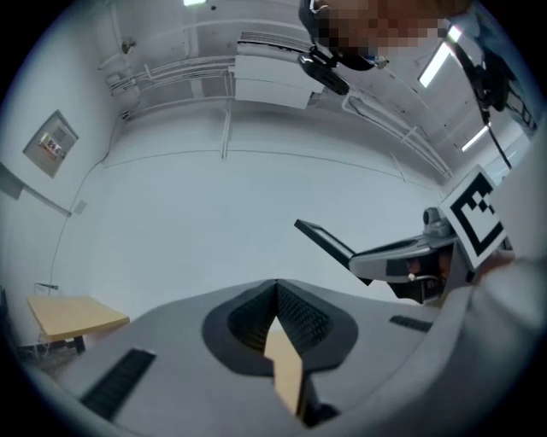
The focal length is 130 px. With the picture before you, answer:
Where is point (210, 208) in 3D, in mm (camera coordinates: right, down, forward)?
(-395, -63, 757)

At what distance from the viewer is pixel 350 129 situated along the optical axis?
4.977 ft

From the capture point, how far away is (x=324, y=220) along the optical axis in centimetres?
88.4

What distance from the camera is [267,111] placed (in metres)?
1.259

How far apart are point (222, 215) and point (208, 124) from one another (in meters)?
0.986

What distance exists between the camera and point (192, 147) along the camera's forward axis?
88.6 cm

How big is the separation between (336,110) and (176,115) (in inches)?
84.41

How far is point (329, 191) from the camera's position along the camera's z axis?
0.984 meters

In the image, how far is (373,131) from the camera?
1757mm

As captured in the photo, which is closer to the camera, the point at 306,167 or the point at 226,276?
the point at 226,276

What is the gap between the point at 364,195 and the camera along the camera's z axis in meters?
1.064

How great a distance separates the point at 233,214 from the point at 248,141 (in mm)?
696

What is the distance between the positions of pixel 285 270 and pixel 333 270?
1.085ft

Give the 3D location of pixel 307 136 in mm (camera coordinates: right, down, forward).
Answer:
(351, -875, 1204)

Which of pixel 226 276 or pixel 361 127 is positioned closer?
pixel 226 276

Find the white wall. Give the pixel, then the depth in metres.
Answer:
(214, 223), 0.732 metres

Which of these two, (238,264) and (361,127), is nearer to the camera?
(238,264)

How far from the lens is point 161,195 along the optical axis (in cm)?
71.2
